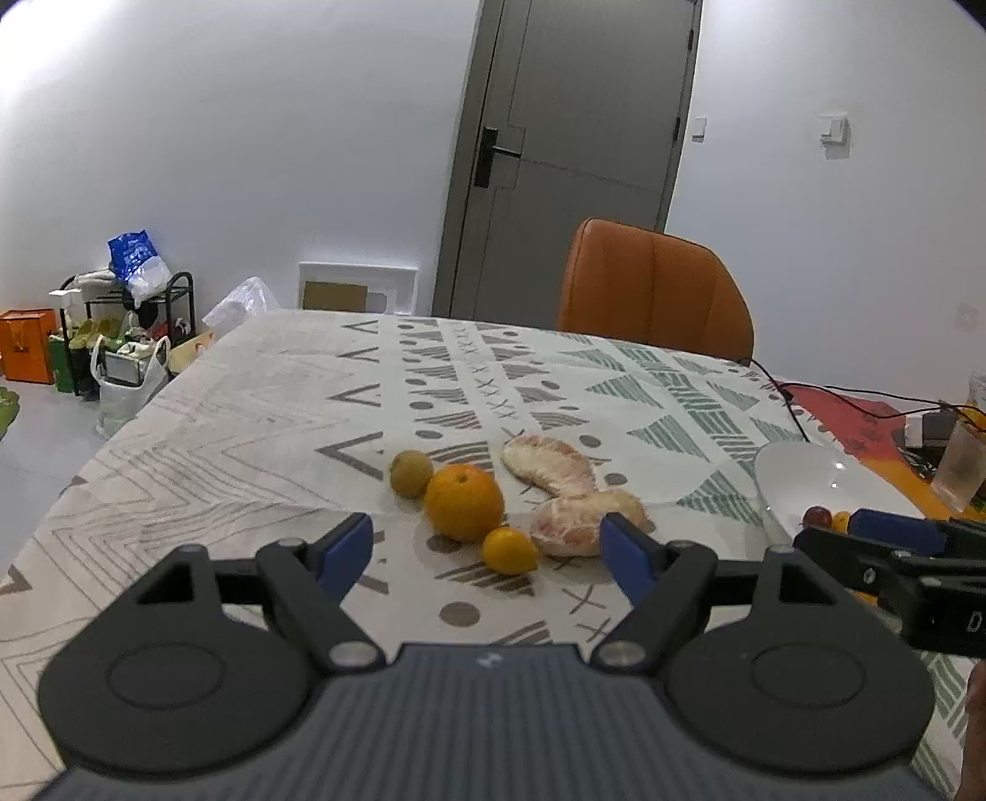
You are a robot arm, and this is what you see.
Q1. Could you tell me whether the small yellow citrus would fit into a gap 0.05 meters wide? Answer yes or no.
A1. yes

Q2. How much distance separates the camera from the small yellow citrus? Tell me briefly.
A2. It's about 0.211 meters away.

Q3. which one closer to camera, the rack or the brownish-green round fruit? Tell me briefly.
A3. It's the brownish-green round fruit.

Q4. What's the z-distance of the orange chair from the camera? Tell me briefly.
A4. I'd estimate 0.857 meters.

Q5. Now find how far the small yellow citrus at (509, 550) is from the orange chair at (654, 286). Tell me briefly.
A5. Just about 0.788 meters.

